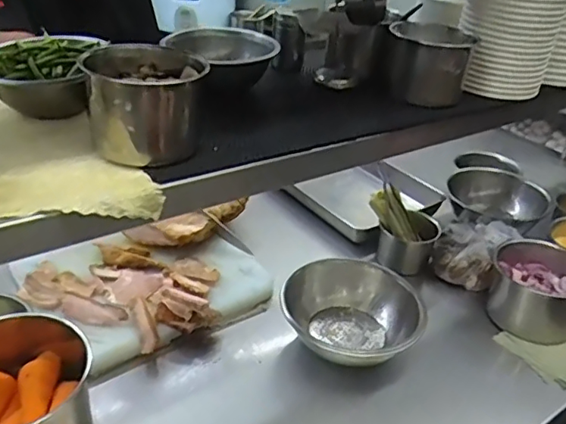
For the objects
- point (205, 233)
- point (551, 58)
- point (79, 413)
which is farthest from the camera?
point (205, 233)

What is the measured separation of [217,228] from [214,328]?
0.225 meters

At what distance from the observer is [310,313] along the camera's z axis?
0.929 m

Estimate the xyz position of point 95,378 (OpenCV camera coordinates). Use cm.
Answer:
(-28.2, 25.1, 81.8)

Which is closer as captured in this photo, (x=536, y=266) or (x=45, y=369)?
(x=45, y=369)

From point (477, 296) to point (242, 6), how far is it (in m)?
1.833

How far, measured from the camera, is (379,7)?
0.670 metres

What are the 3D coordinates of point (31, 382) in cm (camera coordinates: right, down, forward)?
(-33.4, 22.7, 72.3)

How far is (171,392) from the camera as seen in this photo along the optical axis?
0.831 m

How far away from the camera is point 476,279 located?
1.059 meters

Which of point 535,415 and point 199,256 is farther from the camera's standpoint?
point 199,256

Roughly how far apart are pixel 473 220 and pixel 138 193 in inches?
34.34

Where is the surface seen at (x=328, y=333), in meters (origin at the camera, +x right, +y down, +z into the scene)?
(0.077, 0.205, 0.920)

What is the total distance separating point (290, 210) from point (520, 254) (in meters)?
0.484

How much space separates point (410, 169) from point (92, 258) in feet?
2.462

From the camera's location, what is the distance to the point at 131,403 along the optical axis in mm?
800

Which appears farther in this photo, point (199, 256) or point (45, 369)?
point (199, 256)

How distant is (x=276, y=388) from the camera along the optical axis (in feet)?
2.767

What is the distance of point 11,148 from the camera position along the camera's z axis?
22.10 inches

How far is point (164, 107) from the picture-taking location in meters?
0.520

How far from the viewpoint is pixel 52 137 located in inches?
23.32

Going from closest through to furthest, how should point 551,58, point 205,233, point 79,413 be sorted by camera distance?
point 79,413 < point 551,58 < point 205,233

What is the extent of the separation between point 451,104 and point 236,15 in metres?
1.830
